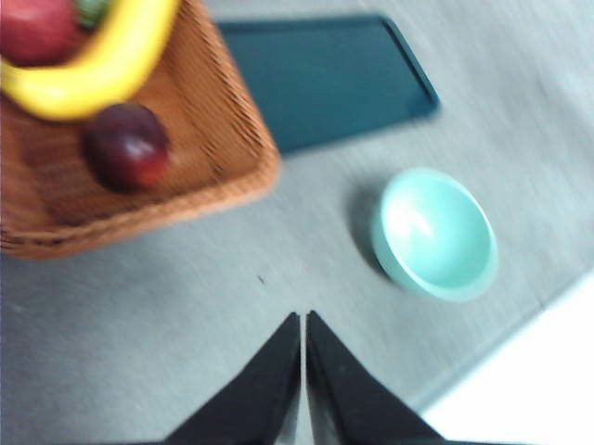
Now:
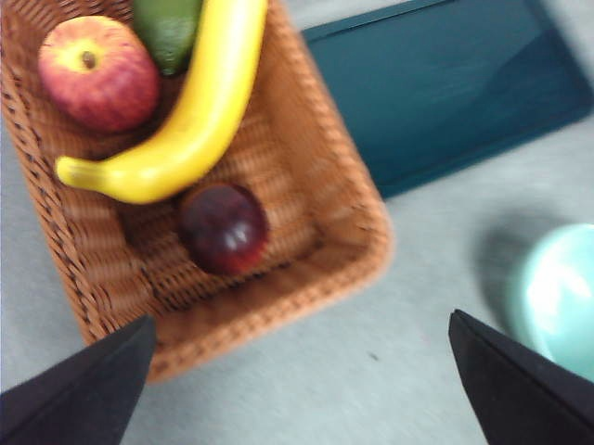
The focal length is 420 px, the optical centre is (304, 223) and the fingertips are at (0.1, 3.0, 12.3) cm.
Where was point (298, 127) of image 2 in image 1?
[202, 83]
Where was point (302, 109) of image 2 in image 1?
[206, 64]
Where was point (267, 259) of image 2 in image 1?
[167, 189]
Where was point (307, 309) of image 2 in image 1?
[204, 208]
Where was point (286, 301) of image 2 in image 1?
[183, 200]
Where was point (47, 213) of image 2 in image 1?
out of view
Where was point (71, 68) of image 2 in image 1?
out of view
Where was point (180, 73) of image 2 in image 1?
[93, 25]
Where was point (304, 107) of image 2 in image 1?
[208, 60]
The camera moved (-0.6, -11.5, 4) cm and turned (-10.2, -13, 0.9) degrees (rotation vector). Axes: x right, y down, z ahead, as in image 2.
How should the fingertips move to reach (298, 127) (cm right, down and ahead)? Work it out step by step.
In image 1: (202, 83)
Lens distortion: small
Corrected for the turn = (202, 83) rotated by (10.2, 13, -0.9) degrees = (293, 0)
Shift in y = 0 - 127 = -127 px
Pixels from centre = 0 - 223 = -223 px
Depth = (focal length × move down - pixels from centre × move ahead) / shift = (420 × (-11.5) - (-223) × 4) / (-127) = (-4830 - (-892)) / (-127) = -3938 / (-127) = 31.0 cm
Right of the camera = (x - centre x) × depth / focal length = (298 - 304) × 31.0 / 420 = -0.4 cm
Down from the camera = (y - centre y) × depth / focal length = (127 - 223) × 31.0 / 420 = -7.1 cm
Offset = (right, down, depth) - fingertips = (-0.4, -7.1, 31.0) - (0.1, 3.0, 12.3) = (-0.5, -10.1, 18.7) cm
Between the fingers? no
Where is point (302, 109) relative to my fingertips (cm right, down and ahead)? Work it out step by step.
In image 1: (206, 64)
Lens distortion: small
Corrected for the turn = (206, 64) rotated by (10.2, 13, -0.9) degrees = (296, -22)
Shift in y = -22 - 109 = -131 px
Pixels from centre = -22 - 223 = -245 px
Depth = (focal length × move down - pixels from centre × move ahead) / shift = (420 × (-11.5) - (-245) × 4) / (-131) = (-4830 - (-980)) / (-131) = -3850 / (-131) = 29.4 cm
Right of the camera = (x - centre x) × depth / focal length = (302 - 304) × 29.4 / 420 = -0.1 cm
Down from the camera = (y - centre y) × depth / focal length = (109 - 223) × 29.4 / 420 = -8.0 cm
Offset = (right, down, depth) - fingertips = (-0.1, -8.0, 29.4) - (0.1, 3.0, 12.3) = (-0.2, -11.0, 17.1) cm
Between the fingers? no
